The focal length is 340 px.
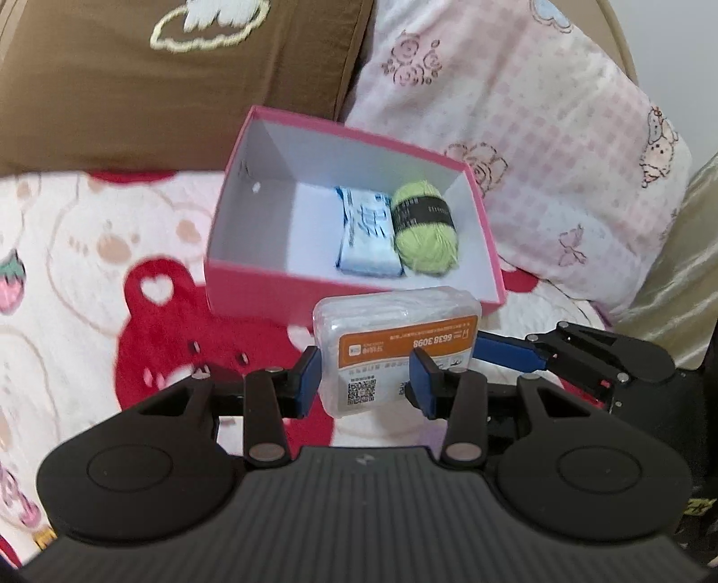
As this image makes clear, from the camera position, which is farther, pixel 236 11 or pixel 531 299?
pixel 531 299

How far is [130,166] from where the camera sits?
335 mm

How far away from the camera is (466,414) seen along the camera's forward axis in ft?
0.24

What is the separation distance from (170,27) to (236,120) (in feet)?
0.53

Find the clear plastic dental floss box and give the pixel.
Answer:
(395, 345)

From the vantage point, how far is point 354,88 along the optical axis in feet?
1.29

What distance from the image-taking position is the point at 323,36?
311mm

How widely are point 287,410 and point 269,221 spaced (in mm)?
325

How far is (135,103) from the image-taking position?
29.3 centimetres

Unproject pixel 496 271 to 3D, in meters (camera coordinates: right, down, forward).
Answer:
(0.141, -0.005, 0.335)

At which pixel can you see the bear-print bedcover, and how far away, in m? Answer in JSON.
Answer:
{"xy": [90, 251], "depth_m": 0.289}

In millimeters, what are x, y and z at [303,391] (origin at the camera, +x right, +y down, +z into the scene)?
(-20, 38, 105)

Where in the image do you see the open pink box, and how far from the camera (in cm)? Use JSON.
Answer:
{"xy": [251, 287], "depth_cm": 26.1}

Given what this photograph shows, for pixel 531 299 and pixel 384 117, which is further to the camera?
pixel 531 299

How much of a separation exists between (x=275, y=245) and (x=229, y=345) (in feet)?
0.43

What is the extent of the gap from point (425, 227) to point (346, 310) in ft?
0.84

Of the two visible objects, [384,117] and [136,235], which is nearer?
[136,235]

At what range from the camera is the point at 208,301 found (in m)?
0.29

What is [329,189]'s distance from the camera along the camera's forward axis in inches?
17.47

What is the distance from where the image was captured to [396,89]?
1.184 ft
